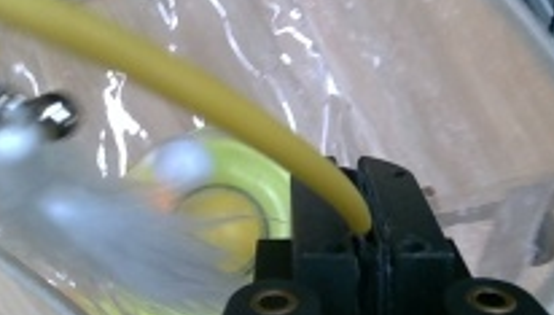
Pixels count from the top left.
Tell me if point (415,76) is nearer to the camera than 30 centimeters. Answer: nope
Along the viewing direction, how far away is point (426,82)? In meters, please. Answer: Approximately 0.416 meters.
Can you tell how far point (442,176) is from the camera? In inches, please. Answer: It's 16.0 inches away.
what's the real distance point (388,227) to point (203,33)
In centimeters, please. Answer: Approximately 32.1 centimeters.
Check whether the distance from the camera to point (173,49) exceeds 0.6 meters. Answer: nope
